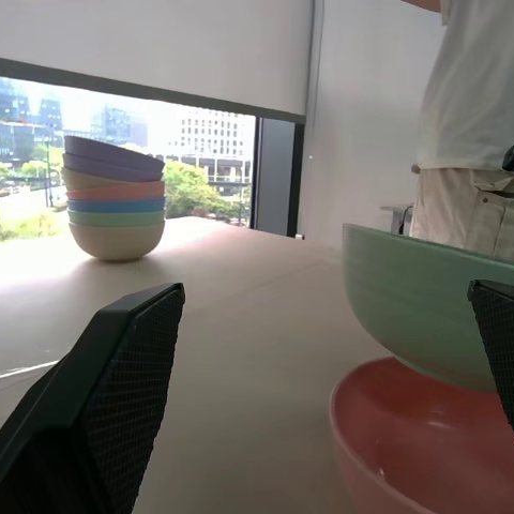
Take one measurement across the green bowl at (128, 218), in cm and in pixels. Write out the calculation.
Real size: about 12.3 cm
Endpoints: (70, 218), (163, 218)
Apparent size = 163 - 70 = 93 px
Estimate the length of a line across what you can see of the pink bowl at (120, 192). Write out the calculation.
Real size: about 12.4 cm
Endpoints: (69, 198), (163, 188)
Apparent size = sqrt((163 - 69)^2 + (198 - 188)^2) = 95 px
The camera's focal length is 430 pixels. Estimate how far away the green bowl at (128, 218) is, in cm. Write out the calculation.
Depth = focal length * real size / apparent size = 430 * 12.3 / 93 = 56.9 cm
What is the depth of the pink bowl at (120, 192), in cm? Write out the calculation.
Depth = focal length * real size / apparent size = 430 * 12.4 / 95 = 56.1 cm
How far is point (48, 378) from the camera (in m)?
0.067
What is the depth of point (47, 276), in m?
0.517
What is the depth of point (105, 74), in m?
0.901
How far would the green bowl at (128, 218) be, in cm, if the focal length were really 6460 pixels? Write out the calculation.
Depth = focal length * real size / apparent size = 6460 * 12.3 / 93 = 854.4 cm
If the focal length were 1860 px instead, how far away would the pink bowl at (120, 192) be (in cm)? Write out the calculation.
Depth = focal length * real size / apparent size = 1860 * 12.4 / 95 = 242.8 cm
